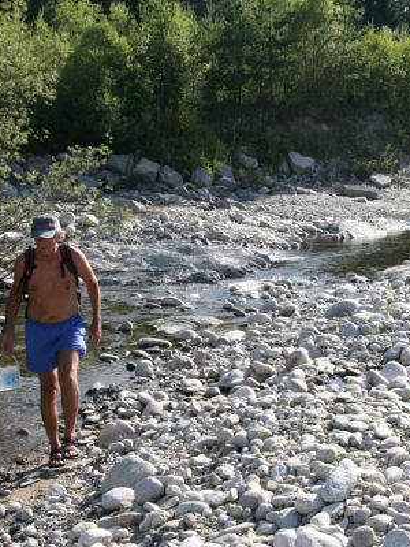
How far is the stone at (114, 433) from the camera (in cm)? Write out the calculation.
Edge pixels: (97, 441), (134, 428)
Real span ≈ 36.3 cm
Span in pixels = sqrt((134 - 97)^2 + (441 - 428)^2) = 39 px
Focal length ≈ 810 px
Depth = focal length * real span / span in pixels = 810 * 36.3 / 39 = 753.9 cm
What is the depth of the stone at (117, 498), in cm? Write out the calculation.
Edge pixels: (100, 501), (135, 496)
Real span ≈ 24.8 cm
Span in pixels = sqrt((135 - 100)^2 + (501 - 496)^2) = 35 px
Depth = focal length * real span / span in pixels = 810 * 24.8 / 35 = 573.9 cm
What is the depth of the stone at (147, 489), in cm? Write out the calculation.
Edge pixels: (133, 489), (164, 489)
Real span ≈ 22.2 cm
Span in pixels = 164 - 133 = 31 px
Depth = focal length * real span / span in pixels = 810 * 22.2 / 31 = 580.1 cm
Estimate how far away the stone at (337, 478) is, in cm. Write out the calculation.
Edge pixels: (351, 460), (326, 502)
Real span ≈ 31.6 cm
Span in pixels = sqrt((351 - 326)^2 + (502 - 460)^2) = 49 px
Depth = focal length * real span / span in pixels = 810 * 31.6 / 49 = 522.4 cm
